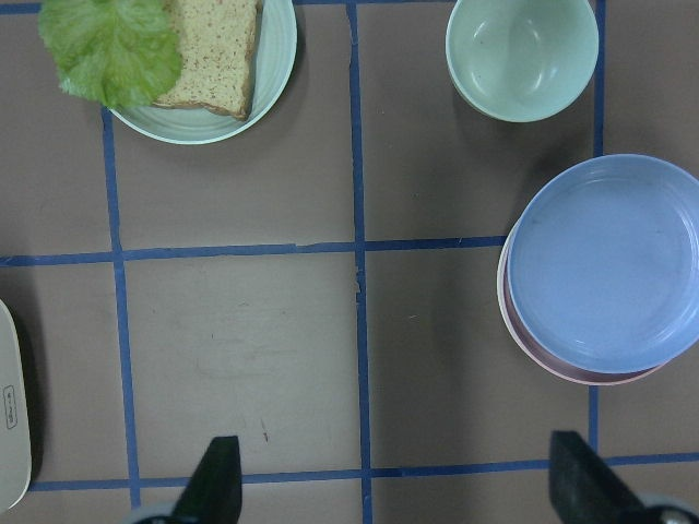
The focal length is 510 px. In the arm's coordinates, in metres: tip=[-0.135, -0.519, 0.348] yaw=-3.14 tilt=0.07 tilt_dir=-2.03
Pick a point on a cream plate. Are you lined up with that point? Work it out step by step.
Cream plate: pixel (176, 126)
Where the gripper would land: (356, 304)
Error right in the image ≈ -0.168 m
Error up in the image ≈ 0.177 m
Image right, in the arm's axes = (cos(yaw), sin(yaw)) = (cos(-3.14), sin(-3.14)) = (-1.000, -0.002)
Image up, in the arm's axes = (-sin(yaw), cos(yaw)) = (0.002, -1.000)
Move = error right × image right + error up × image up = -0.168 × (-1.000, -0.002) + 0.177 × (0.002, -1.000) = (0.168, -0.177) m
Goal = tip + move = (-0.135, -0.519) + (0.168, -0.177) = (0.033, -0.696) m
Length of the move = √(0.168² + (-0.177)²) = 0.244 m
Lined up (within 0.02 m)? 0.244 ≥ 0.02, so no
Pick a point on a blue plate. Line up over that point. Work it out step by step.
Blue plate: pixel (603, 264)
Where the gripper would land: (356, 304)
Error right in the image ≈ 0.248 m
Error up in the image ≈ 0.036 m
Image right, in the arm's axes = (cos(yaw), sin(yaw)) = (cos(-3.14), sin(-3.14)) = (-1.000, -0.002)
Image up, in the arm's axes = (-sin(yaw), cos(yaw)) = (0.002, -1.000)
Move = error right × image right + error up × image up = 0.248 × (-1.000, -0.002) + 0.036 × (0.002, -1.000) = (-0.248, -0.036) m
Goal = tip + move = (-0.135, -0.519) + (-0.248, -0.036) = (-0.383, -0.555) m
Length of the move = √((-0.248)² + (-0.036)²) = 0.251 m
Already lined up (within 0.02 m)? 0.251 ≥ 0.02, so no
